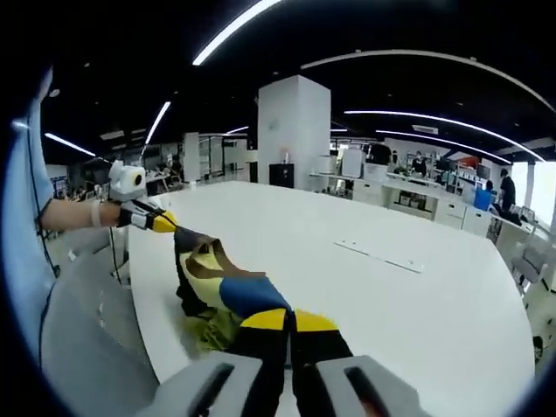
Operator: Along the viewing direction, how far away is the surface at (x=270, y=86)?
Robot: About 3.08 metres from the camera.
Operator: Depth reading at the surface at (x=325, y=175)?
Robot: Looks like 2.72 metres.
Operator: Check which of the surface at (x=274, y=329) and the surface at (x=238, y=263) is farther from the camera.
Robot: The surface at (x=238, y=263).
